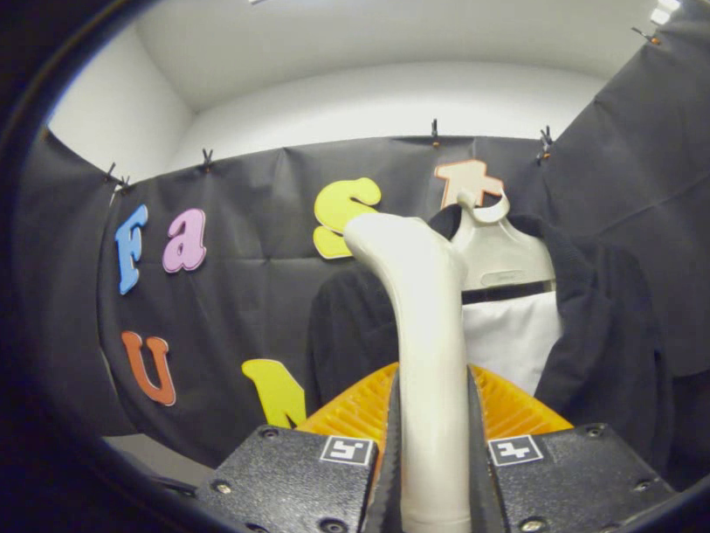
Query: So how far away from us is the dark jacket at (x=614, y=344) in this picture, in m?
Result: 0.167 m.
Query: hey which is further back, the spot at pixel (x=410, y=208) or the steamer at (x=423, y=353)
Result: The spot at pixel (x=410, y=208).
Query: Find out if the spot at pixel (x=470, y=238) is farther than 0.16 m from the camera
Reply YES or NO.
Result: YES.
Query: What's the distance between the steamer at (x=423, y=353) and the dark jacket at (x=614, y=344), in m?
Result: 0.215 m.
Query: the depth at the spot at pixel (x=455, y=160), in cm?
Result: 71.2 cm.
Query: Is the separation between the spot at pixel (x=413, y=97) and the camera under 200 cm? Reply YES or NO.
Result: YES.
